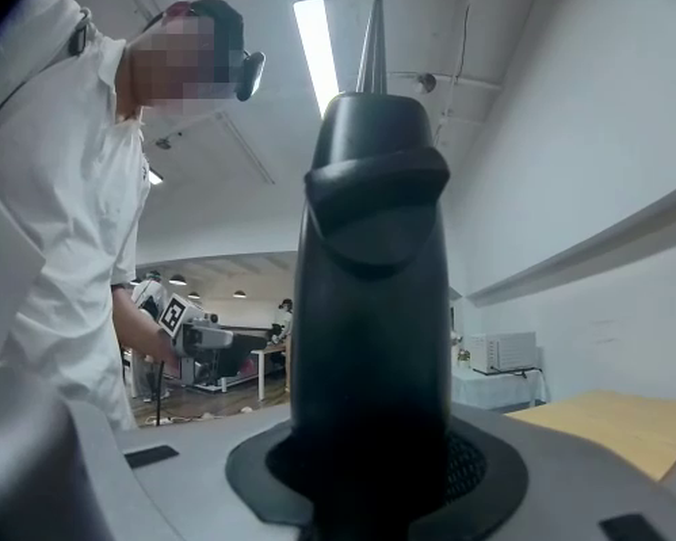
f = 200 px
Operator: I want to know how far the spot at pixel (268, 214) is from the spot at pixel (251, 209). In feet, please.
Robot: Straight line: 1.4 ft.
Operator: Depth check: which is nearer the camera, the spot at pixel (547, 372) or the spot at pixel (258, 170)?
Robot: I'd say the spot at pixel (547, 372).
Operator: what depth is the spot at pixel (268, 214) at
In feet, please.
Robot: That's 11.5 ft.
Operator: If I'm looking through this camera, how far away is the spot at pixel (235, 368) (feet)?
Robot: It's 1.2 ft away.
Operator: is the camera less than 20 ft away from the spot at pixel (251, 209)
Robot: Yep
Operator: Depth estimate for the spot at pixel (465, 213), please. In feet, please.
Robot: It's about 8.0 ft away.
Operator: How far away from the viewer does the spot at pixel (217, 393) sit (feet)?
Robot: Around 9.6 ft.
